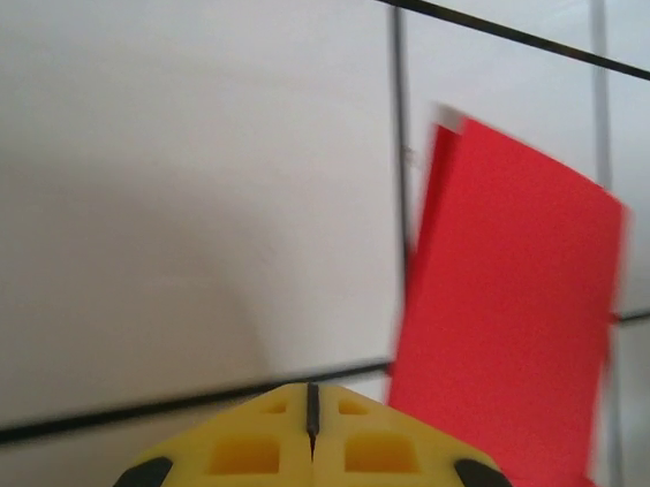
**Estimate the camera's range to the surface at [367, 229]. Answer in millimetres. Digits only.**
119

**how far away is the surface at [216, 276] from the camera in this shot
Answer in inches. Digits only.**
3.9

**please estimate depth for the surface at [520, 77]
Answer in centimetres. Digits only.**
15.3

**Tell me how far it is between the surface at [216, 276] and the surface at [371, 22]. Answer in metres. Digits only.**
0.079

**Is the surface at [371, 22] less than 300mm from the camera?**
yes

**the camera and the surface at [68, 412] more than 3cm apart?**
yes

